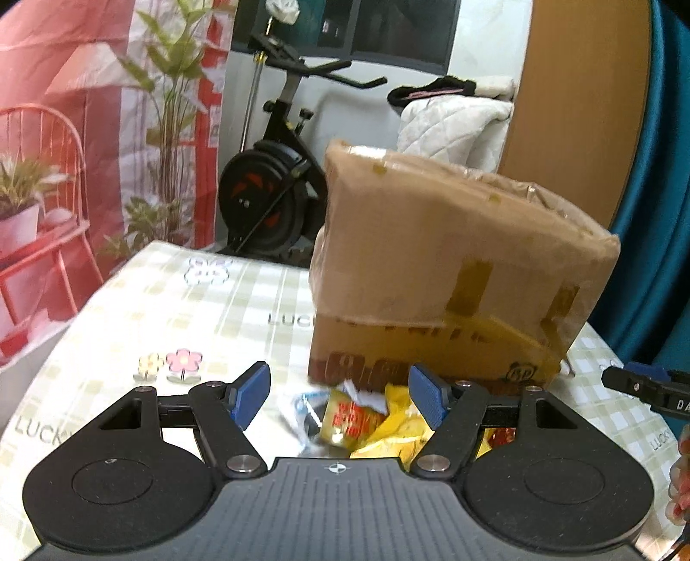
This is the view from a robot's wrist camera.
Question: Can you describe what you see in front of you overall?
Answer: A large brown cardboard box with tape on it sits on a covered table, with several small, colourful packets in front of it. Behind the table are some workout equipment, a white quilted item, a blue-green curtain and a pink and red printed backdrop with plants and a chair on it. The black and blue gripper is at the bottom of your view, and part of another one shows at the right edge.

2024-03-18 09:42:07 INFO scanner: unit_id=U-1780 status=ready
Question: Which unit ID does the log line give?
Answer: U-1780

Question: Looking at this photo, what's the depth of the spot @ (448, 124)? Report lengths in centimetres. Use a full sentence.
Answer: As far as I can tell, the spot @ (448, 124) is 71.1 cm from the camera.

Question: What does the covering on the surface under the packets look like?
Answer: It is a pale checked cloth or sheet with flower drawings and lettering on it.

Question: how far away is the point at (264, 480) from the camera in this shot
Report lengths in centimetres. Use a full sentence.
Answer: The point at (264, 480) appears at a camera distance of 5.4 cm.

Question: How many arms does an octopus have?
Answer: Eight arms

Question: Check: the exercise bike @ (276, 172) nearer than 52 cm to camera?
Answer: No.

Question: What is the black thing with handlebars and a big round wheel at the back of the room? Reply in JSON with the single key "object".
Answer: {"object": "exercise bike"}

